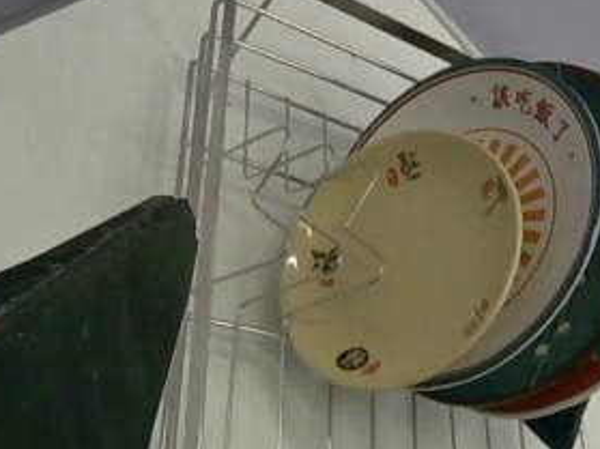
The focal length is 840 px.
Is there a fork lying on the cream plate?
No, there is no fork on the cream plate.
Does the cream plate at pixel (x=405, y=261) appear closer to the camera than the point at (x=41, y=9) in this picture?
yes
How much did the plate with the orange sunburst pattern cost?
Can't tell from the photo
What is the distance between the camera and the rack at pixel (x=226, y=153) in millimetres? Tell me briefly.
Estimated at 546 mm.
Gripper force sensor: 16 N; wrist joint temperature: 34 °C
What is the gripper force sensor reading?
16 N
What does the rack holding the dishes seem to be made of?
Metal wire
